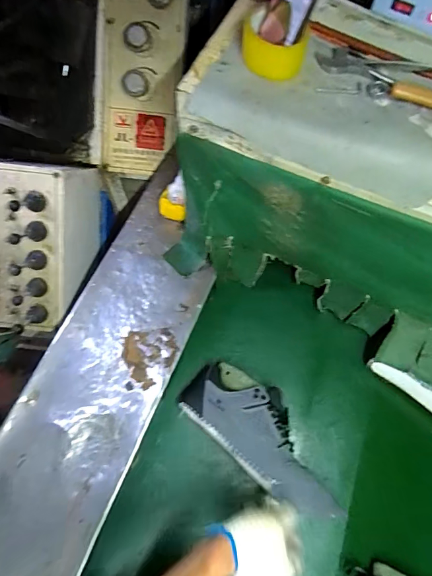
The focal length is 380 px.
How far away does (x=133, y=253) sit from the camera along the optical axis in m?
0.794

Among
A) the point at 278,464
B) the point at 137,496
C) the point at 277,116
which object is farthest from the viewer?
the point at 137,496

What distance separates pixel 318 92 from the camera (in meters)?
0.495

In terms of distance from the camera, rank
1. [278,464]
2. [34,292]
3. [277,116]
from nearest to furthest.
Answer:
1. [277,116]
2. [278,464]
3. [34,292]

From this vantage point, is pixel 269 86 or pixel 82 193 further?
pixel 82 193

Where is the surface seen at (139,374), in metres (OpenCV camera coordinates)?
(-0.136, 0.149, 0.706)

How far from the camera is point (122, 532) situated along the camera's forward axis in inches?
26.49

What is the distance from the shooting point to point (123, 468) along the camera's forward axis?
0.648 m

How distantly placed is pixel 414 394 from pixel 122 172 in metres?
0.824

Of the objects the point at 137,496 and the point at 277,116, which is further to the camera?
the point at 137,496

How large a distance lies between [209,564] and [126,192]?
2.798 feet

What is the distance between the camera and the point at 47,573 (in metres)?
0.599

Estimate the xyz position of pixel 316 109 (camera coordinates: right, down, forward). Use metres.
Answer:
(0.136, -0.244, 0.485)

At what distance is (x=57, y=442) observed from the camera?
67.2cm

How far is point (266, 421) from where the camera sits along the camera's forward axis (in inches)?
25.47

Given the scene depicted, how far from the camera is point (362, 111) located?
479 millimetres

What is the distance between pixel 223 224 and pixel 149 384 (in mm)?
317

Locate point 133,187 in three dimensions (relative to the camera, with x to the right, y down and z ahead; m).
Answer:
(-0.218, -0.279, 1.012)

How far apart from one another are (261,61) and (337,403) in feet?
1.996

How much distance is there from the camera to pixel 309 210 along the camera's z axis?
1.939 feet

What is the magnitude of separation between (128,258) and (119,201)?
359mm

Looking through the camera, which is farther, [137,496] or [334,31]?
[137,496]

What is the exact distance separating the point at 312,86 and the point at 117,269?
1.637ft
